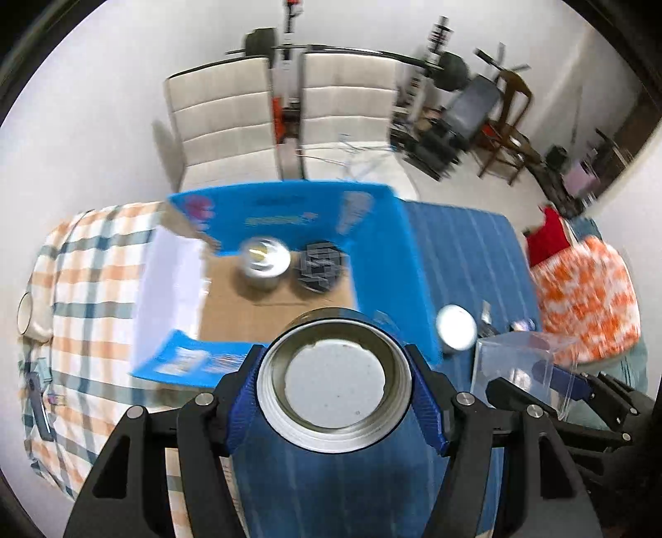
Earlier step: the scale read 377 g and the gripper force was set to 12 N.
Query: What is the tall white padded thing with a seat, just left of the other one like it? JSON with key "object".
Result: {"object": "chair"}
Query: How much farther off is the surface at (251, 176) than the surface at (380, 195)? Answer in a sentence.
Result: The distance from the camera to the surface at (251, 176) minus the distance to the surface at (380, 195) comes out to 21.3 inches.
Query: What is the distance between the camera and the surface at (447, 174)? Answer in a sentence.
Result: The camera is separated from the surface at (447, 174) by 65.6 inches.
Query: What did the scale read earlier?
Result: 377 g
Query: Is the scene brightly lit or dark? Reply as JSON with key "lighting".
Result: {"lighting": "bright"}
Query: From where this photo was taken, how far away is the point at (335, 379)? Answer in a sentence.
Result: In camera coordinates, the point at (335, 379) has a depth of 3.9 inches.
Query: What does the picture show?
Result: A gripper holds an open-topped metal can above a table with a blue box and a checked cloth, with white chairs and exercise equipment behind.
